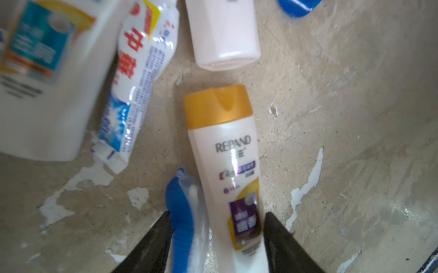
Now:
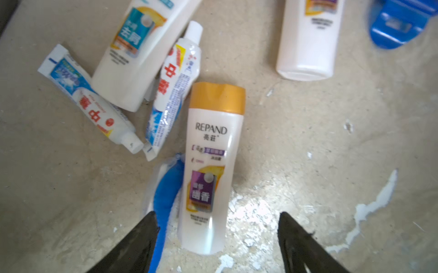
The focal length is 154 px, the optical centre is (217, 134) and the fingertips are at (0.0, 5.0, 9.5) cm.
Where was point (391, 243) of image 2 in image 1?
[324, 219]
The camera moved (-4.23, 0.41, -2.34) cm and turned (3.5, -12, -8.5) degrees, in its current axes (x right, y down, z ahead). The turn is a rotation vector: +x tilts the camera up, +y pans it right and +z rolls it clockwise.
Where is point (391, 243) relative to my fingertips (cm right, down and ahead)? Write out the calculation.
Same point in image 1: (324, 219)
Lens distortion: small
With the camera's turn undone = (324, 219) rotated by (-3.5, 12, 8.5) degrees = (368, 271)
Disparity in y = 271 - 243 = 28 px
Pixels from centre = 271 - 134 = 137 px
Depth = (focal length * move down - pixels from centre * move ahead) / disparity = (154 * 0.41 - 137 * (-2.34)) / 28 = (63.14 - (-320.58)) / 28 = 383.72 / 28 = 13.7 cm
Right of the camera ~ 15.5 cm
Down from the camera ~ 9.1 cm
From the fingertips = (right, down, depth) - fingertips = (15.5, 9.1, 13.7) - (0.0, 5.0, 9.5) = (15.5, 4.1, 4.2) cm
Between the fingers? no
